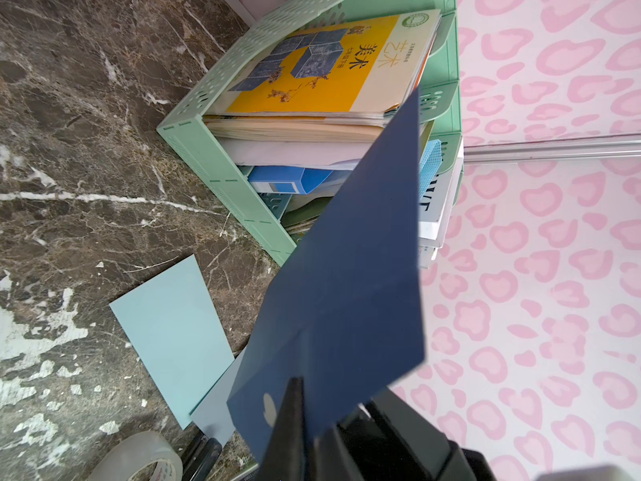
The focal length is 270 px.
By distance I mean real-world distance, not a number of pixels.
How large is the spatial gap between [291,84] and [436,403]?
72.9 centimetres

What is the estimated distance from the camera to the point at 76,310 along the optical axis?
0.880 ft

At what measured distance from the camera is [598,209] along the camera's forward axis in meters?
0.580

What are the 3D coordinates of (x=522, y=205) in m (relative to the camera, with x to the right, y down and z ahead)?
(0.462, -0.075, 0.647)

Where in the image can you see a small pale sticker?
(271, 409)

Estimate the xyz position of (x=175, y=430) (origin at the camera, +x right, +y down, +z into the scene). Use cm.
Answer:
(-21.2, 25.8, 37.8)

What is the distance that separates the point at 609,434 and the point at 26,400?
2.902ft

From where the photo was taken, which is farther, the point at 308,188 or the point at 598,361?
the point at 598,361

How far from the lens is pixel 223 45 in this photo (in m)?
0.376

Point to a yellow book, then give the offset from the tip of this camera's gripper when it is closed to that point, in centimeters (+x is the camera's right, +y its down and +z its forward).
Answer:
[325,63], offset (1.0, -25.0, 22.8)

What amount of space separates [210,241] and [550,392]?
2.358 feet

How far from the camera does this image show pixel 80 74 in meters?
0.251

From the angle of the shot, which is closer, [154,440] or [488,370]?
[154,440]

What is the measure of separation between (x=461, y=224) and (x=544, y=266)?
0.604 ft

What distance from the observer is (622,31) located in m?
0.377

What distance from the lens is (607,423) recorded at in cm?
53.1

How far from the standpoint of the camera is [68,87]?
244 mm

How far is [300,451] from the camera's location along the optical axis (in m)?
0.064

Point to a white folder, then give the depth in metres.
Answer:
(435, 221), 0.374 metres

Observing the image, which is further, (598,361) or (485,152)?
(485,152)

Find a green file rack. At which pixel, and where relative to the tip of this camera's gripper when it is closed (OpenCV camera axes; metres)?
[196,137], offset (-0.132, -0.157, 0.195)
